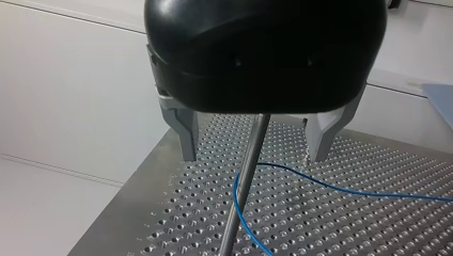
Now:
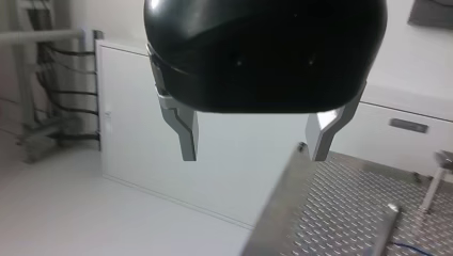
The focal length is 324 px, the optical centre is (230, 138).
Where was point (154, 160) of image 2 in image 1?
[44, 130]
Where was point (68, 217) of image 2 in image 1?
out of view
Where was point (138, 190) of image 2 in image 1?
[27, 165]
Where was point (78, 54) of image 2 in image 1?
out of view
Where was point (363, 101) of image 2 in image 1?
hidden
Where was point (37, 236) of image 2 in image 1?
out of view
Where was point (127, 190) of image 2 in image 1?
[14, 166]
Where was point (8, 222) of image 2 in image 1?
out of view
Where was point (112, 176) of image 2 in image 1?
out of view
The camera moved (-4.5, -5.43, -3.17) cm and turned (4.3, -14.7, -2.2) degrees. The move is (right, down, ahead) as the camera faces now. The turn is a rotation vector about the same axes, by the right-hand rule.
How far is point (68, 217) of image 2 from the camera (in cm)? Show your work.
Match in image 1: out of view, so can't triangulate
Depth ~ 140.4 cm
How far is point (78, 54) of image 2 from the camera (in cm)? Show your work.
Match in image 1: out of view, so can't triangulate
Depth ~ 176.0 cm
